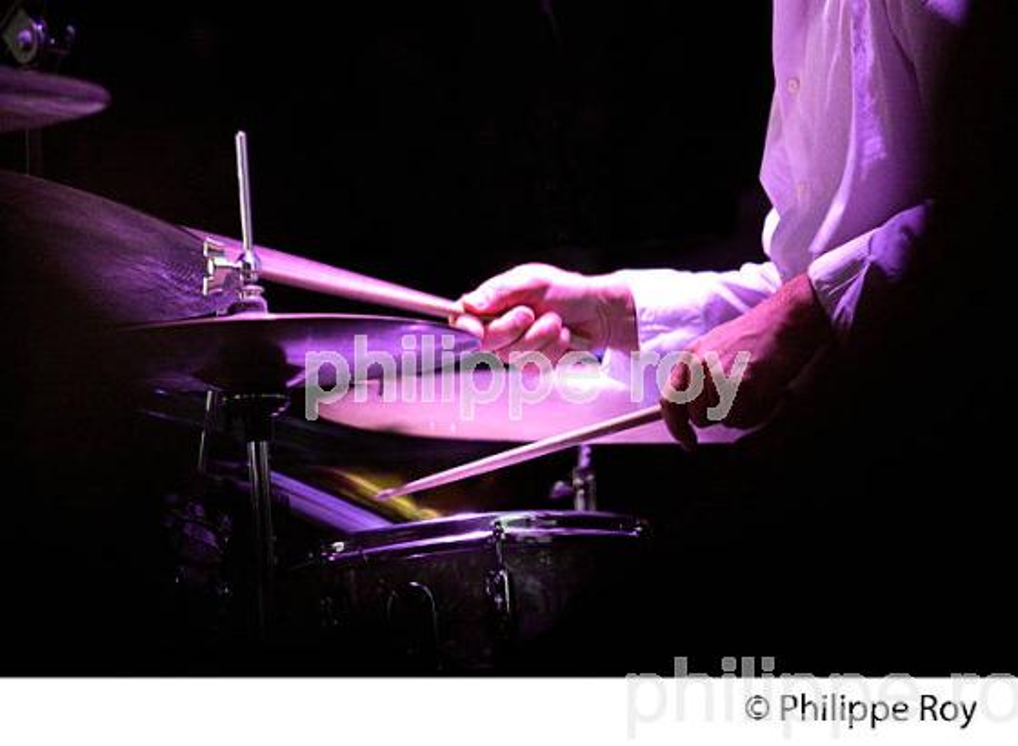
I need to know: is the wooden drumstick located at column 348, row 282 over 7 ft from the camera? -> No.
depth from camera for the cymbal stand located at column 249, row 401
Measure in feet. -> 5.7
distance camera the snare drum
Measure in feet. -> 5.5
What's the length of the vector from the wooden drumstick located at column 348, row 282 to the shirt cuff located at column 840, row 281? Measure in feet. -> 1.5
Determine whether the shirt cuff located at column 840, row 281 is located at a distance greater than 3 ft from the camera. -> Yes.
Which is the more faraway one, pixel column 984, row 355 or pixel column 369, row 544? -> pixel column 369, row 544
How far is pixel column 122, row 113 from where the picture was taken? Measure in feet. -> 7.9
